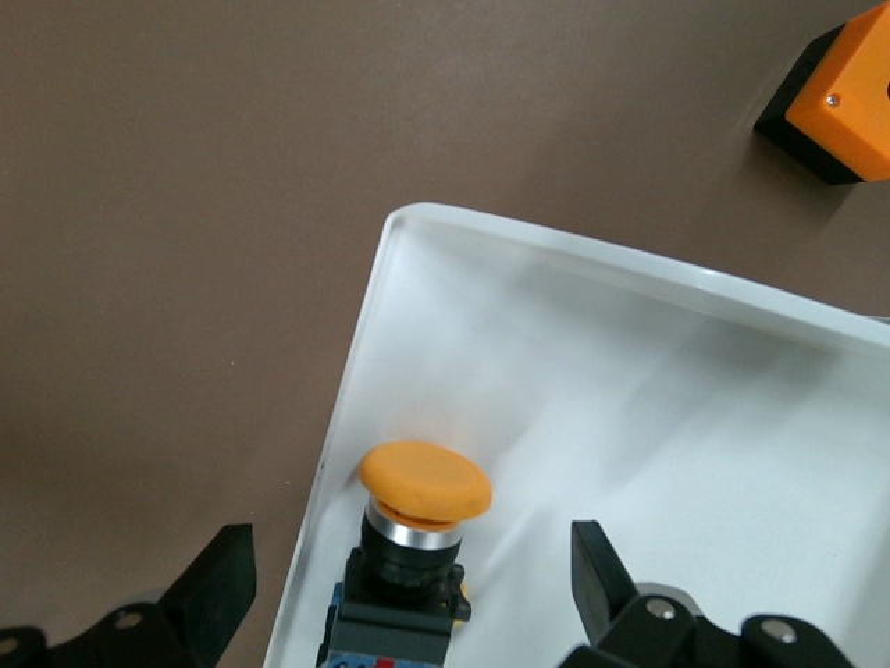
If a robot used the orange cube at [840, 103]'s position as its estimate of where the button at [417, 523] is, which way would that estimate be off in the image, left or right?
right
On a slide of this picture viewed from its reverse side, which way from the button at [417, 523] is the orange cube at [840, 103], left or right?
left
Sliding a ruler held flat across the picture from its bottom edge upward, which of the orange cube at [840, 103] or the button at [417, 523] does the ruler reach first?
the button
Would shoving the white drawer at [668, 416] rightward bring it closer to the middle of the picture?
no
